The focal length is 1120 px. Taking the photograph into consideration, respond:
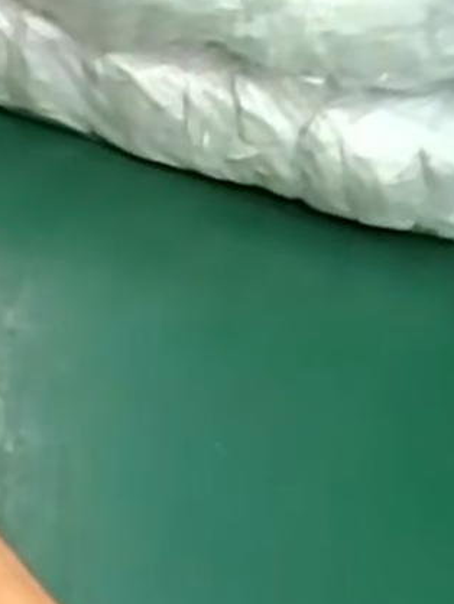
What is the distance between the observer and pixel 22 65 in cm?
38.9

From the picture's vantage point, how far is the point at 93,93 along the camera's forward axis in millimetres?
392

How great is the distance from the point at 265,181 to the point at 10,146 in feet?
0.307

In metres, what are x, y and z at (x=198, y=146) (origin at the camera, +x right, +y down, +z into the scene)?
(-0.010, -0.055, 0.400)

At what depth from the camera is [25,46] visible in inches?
15.17

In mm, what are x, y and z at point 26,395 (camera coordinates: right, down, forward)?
(-60, 28, 330)

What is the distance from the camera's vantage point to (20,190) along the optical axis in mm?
399

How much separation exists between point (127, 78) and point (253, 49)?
0.144 feet

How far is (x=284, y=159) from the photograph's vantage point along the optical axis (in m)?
0.394

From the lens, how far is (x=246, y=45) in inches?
14.92

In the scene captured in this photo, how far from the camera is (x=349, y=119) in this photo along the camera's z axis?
39.3cm

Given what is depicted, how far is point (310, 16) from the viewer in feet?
1.214

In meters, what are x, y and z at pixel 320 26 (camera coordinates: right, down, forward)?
(0.030, -0.089, 0.373)

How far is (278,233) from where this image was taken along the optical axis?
0.409m

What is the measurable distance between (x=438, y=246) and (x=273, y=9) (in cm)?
10.9
